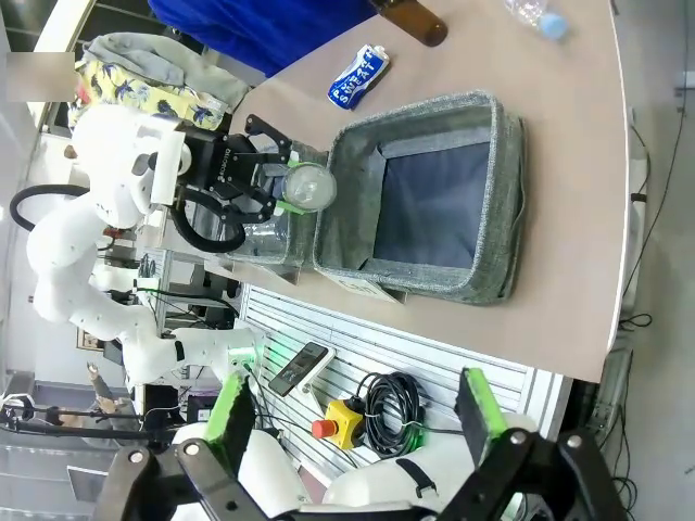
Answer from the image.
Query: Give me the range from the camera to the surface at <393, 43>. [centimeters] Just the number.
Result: 63.3
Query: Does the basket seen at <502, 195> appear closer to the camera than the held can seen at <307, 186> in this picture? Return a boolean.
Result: True
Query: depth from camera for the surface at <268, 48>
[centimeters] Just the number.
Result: 91.4
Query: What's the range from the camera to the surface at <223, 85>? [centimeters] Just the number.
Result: 117.4
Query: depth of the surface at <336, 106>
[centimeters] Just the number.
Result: 75.0
